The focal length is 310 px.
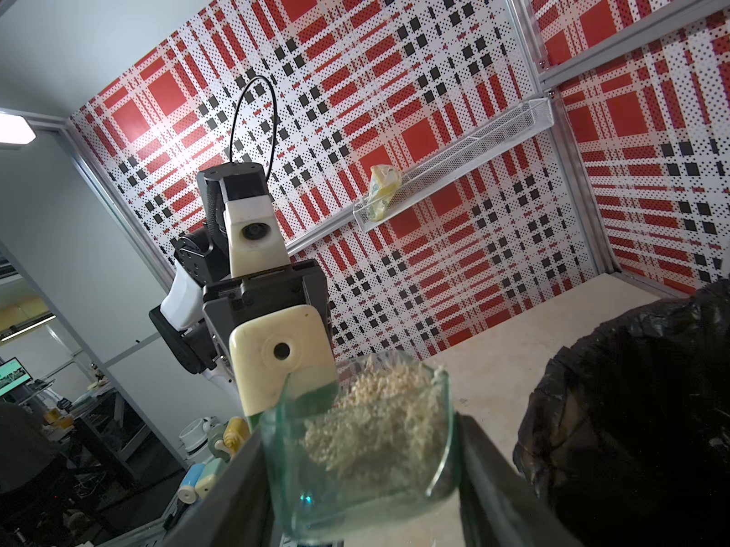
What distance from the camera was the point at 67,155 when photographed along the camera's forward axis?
749mm

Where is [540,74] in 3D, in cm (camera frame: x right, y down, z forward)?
(38.0, -40.2, 65.7)

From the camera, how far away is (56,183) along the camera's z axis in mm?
768

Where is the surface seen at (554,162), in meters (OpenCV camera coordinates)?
(0.458, -0.252, 0.741)

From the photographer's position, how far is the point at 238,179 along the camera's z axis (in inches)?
8.75

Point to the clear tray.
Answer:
(396, 483)

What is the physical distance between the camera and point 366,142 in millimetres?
736

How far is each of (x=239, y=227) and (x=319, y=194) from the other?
586 mm

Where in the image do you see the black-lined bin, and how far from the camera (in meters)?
[681, 401], 0.233 meters

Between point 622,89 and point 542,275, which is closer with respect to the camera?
point 622,89

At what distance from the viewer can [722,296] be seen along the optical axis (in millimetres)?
211

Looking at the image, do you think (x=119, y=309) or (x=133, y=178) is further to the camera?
(x=119, y=309)

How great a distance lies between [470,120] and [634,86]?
297mm

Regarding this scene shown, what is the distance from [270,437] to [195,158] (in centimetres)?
84.0

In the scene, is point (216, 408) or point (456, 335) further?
point (216, 408)

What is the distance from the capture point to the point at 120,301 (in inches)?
34.02

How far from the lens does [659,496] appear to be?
0.220 m

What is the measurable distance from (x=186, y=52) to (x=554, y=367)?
2.917 ft

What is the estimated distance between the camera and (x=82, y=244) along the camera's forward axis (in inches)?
32.09
